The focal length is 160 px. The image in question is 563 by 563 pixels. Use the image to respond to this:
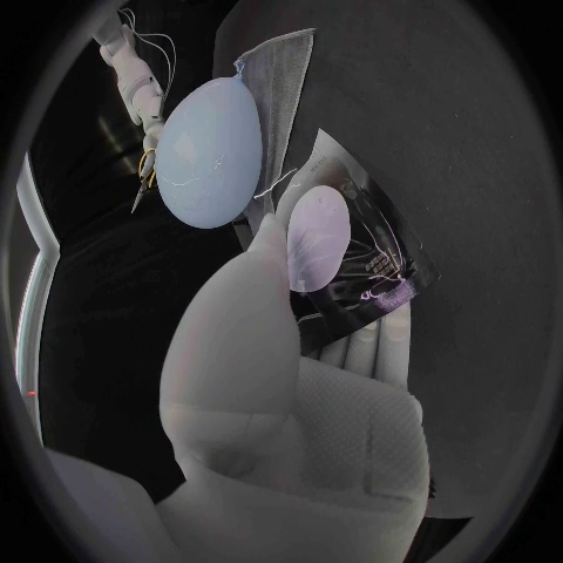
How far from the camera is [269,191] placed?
0.794 ft

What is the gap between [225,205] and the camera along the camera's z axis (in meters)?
0.211

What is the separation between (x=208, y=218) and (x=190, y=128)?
0.106 metres

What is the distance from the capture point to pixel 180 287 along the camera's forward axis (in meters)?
0.711

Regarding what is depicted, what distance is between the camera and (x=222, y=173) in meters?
0.182

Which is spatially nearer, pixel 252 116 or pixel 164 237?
pixel 252 116

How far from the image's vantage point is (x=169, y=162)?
6.14 inches

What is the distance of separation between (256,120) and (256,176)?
68 millimetres

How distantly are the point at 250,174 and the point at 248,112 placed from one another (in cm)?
7.2

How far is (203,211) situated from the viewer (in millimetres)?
205

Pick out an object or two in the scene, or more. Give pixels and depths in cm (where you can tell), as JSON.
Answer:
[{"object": "pale blue balloon", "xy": [211, 154], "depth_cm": 16.4}, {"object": "packet", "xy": [357, 264]}]

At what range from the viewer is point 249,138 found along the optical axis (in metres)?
0.179

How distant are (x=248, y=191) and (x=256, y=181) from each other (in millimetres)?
21

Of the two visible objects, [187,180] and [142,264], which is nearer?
[187,180]

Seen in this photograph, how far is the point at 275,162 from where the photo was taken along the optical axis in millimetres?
210

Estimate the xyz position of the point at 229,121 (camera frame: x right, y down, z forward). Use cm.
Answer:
(-6.7, -16.0, 15.4)

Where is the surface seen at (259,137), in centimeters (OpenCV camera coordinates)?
(-3.3, -16.7, 19.4)
